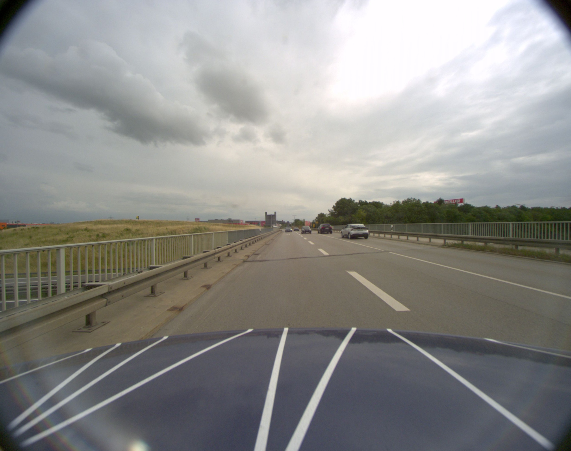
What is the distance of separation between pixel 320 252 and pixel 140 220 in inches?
3560

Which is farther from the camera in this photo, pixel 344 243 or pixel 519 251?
pixel 344 243

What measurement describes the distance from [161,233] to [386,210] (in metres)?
70.9

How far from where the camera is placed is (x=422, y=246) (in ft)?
42.0

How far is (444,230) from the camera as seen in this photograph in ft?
53.1

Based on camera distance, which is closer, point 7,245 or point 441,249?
point 441,249

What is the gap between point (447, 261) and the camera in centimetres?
823

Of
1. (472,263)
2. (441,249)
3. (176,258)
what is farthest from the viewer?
(441,249)

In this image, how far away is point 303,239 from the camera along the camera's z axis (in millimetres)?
21210

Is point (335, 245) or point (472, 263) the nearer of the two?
point (472, 263)

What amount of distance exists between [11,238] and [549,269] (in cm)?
9366

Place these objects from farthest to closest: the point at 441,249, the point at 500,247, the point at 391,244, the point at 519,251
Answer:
the point at 391,244 > the point at 441,249 > the point at 500,247 > the point at 519,251

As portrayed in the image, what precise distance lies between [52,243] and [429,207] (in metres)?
112

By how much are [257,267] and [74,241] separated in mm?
70039

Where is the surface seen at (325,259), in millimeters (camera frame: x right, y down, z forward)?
(1821, 1508, 9518)

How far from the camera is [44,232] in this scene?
58.9 metres

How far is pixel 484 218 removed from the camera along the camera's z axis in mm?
71608

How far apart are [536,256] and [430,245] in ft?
18.2

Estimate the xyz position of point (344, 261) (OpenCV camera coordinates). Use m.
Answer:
(2.52, 1.48, 8.72)

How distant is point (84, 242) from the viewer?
51326 millimetres

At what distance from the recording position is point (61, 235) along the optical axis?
185ft

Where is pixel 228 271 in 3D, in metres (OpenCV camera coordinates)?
(-2.04, 1.55, 7.09)

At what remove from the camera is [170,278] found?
4357 millimetres
